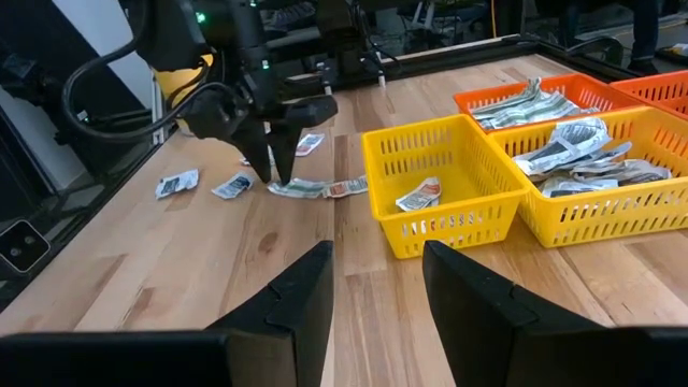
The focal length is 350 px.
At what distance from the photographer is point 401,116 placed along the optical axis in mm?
536

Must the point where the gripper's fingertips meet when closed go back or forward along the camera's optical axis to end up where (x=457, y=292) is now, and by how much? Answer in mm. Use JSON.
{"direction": "back", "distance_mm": 29}

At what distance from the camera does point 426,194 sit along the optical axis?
350 millimetres

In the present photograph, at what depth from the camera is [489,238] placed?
274mm

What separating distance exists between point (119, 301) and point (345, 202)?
0.227 metres

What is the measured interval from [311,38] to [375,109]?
50.4cm

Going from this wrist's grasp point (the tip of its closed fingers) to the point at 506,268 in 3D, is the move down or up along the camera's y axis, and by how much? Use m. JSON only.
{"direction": "down", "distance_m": 0.037}

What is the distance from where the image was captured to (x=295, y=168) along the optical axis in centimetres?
45.9

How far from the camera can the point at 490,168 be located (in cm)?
30.6

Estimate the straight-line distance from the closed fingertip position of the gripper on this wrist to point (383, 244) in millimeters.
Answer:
203

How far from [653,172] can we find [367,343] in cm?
27.4

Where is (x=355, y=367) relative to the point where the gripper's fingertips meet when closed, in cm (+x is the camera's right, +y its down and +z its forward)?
(-0.6, 9.0, 11.1)

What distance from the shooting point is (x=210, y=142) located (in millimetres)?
590

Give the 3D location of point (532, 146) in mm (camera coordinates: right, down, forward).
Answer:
(172, -45, 326)

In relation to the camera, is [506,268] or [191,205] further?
[191,205]

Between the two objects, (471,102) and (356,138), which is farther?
(356,138)

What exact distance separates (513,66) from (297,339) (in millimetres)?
709

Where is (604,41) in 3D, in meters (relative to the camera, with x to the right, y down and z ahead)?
(0.415, -0.249, 0.564)

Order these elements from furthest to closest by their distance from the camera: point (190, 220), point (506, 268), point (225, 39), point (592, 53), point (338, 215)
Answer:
1. point (592, 53)
2. point (190, 220)
3. point (338, 215)
4. point (225, 39)
5. point (506, 268)

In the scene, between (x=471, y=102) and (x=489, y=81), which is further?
(x=489, y=81)

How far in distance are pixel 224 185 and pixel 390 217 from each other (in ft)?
0.895

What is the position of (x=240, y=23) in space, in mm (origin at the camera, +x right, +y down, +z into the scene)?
(-98, -155, 315)

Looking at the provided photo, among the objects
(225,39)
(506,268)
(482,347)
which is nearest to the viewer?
(482,347)

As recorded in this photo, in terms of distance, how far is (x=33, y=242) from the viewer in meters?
0.368

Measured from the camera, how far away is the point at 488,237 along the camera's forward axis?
0.895 ft

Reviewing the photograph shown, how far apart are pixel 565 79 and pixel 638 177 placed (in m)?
0.178

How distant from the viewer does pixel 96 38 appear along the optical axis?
1.552 meters
